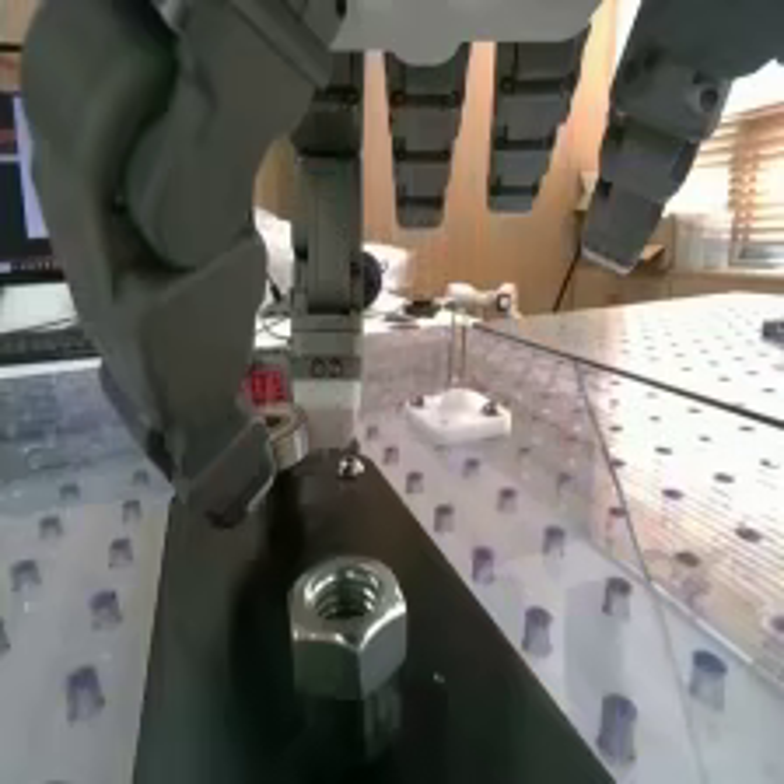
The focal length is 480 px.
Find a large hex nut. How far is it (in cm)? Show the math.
Position in the image: (348, 628)
Edge pixels: (292, 628), (404, 628)
Span in the image = 404 − 292 = 112 px
Physical span ≈ 1.7 cm
Depth = focal length × physical span / span in the image = 480 × 1.7 / 112 = 7.3 cm
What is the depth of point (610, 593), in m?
0.119
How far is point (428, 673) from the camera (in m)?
0.088
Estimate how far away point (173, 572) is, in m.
0.119
